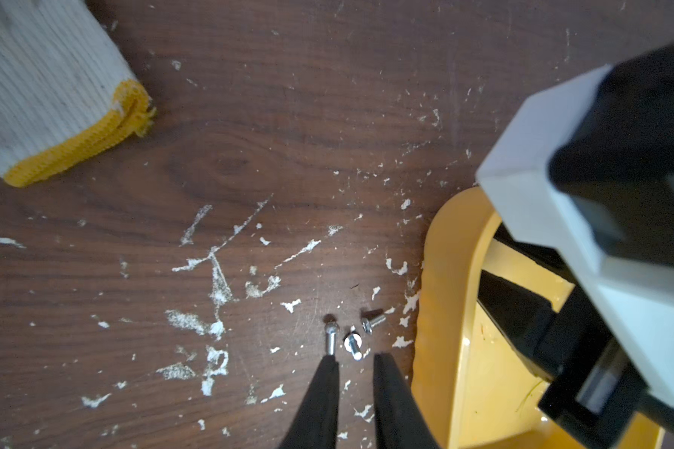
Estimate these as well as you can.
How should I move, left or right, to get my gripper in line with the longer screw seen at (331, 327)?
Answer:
left
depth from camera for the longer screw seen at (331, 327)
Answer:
166mm
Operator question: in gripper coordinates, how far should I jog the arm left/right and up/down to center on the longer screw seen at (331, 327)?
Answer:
left: 14mm and down: 44mm
